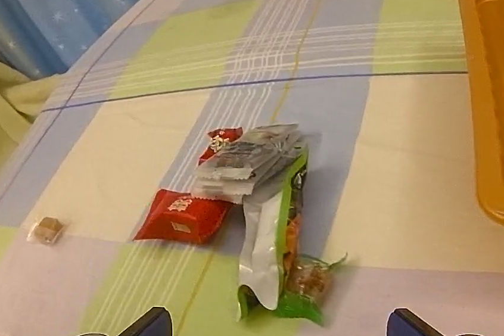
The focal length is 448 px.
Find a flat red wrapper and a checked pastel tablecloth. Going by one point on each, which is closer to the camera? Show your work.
Flat red wrapper: pixel (185, 217), depth ≈ 27.4 cm
Checked pastel tablecloth: pixel (399, 48), depth ≈ 35.9 cm
Comparison: 27.4 < 35.9
Closer to the camera: flat red wrapper
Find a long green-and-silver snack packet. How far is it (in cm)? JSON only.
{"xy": [280, 244], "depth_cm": 23.7}
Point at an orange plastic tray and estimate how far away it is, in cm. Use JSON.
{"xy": [495, 131], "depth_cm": 18.8}
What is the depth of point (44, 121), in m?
0.503
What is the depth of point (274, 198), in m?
0.259
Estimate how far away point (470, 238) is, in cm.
23.1
